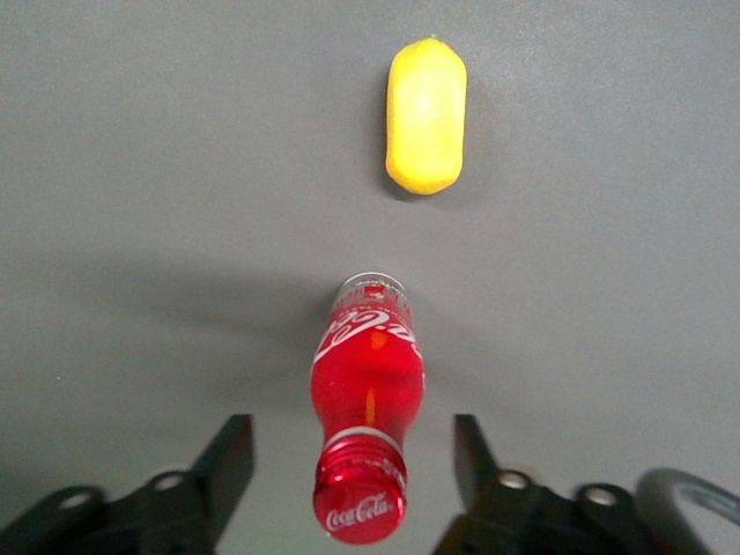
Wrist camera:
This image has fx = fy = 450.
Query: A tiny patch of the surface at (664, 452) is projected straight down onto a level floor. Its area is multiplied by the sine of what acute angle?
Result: 90°
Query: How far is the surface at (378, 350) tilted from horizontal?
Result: 73°
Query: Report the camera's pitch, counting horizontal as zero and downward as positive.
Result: 76°
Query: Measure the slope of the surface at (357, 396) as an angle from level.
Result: 80°
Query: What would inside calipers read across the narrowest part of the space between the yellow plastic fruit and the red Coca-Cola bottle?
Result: 5.7 centimetres
